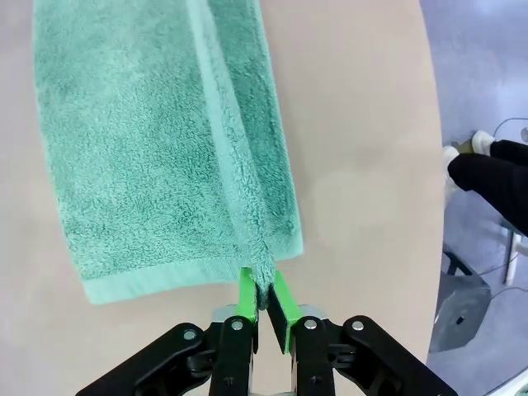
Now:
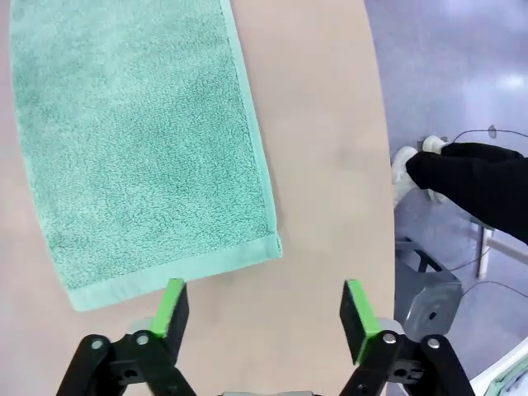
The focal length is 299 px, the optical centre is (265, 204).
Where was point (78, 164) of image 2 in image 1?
[98, 143]
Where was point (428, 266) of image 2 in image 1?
[457, 269]
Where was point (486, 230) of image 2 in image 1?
[516, 235]
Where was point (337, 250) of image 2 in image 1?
[379, 247]
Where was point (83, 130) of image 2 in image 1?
[104, 107]
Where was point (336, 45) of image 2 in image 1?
[379, 23]
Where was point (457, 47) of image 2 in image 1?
[489, 45]
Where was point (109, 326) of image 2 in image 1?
[124, 321]
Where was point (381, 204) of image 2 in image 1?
[427, 197]
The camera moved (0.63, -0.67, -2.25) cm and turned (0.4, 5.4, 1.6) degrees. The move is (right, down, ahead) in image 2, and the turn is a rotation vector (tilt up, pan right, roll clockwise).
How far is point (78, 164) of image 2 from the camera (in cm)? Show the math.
Match in image 1: (98, 143)
Lens distortion: too large to triangulate
Depth by eye ~ 19.0 cm
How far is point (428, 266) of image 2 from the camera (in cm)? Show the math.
Match in image 1: (457, 269)
Lens distortion: too large to triangulate
Depth by eye ~ 119.5 cm
